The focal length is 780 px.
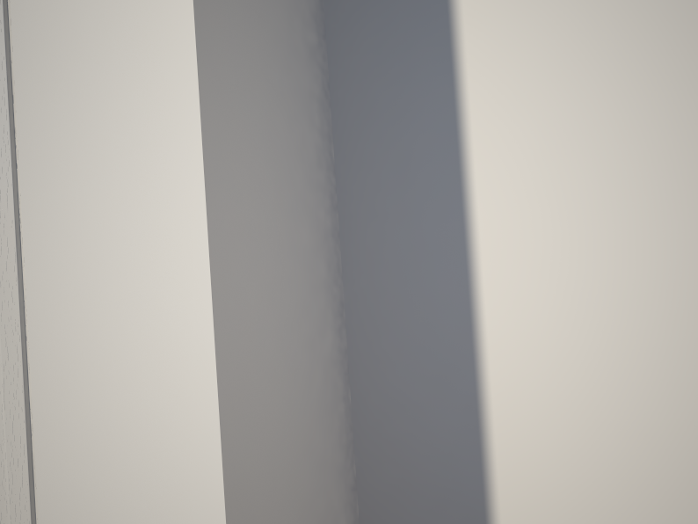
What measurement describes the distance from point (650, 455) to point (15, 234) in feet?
1.88

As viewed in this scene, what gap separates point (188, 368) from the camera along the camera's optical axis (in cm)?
59

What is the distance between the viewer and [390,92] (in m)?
0.75

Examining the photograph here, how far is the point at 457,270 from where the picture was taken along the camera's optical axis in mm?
715

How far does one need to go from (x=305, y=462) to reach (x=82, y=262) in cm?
26

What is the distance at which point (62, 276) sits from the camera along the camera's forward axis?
659mm

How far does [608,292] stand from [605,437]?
0.40 ft

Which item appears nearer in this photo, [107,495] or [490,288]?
[107,495]

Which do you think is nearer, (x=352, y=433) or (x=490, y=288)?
(x=490, y=288)

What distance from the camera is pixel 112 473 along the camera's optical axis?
63 cm

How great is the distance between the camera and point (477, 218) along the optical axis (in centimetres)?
71

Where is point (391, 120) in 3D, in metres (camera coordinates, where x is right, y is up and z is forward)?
(0.04, 0.14, 0.75)

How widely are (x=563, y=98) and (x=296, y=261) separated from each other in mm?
271

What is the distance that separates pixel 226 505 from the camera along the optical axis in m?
0.57

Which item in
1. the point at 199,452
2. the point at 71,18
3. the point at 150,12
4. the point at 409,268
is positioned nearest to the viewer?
the point at 199,452

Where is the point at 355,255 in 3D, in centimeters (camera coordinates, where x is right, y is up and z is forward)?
(1, 1, 76)

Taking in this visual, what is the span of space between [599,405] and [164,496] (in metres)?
0.36

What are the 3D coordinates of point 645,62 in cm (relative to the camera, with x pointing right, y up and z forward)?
(24, 16, 65)

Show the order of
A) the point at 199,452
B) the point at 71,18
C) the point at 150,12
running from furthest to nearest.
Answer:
1. the point at 71,18
2. the point at 150,12
3. the point at 199,452

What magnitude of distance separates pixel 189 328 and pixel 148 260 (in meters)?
0.07

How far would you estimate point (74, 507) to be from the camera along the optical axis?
0.64m

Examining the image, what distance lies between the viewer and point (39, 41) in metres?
0.68

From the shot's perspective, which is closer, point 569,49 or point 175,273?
point 175,273
